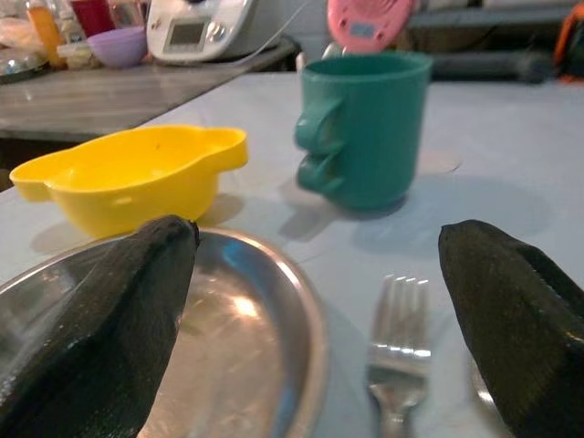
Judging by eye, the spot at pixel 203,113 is 50.1 cm from the camera.
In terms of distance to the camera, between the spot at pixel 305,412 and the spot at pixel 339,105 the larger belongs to the spot at pixel 339,105.
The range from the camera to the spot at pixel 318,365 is 12.2 cm.
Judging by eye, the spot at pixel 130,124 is 49.4 cm from the camera.
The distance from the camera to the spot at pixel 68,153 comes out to 26.1 cm.
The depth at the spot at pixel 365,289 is 18.8 cm.
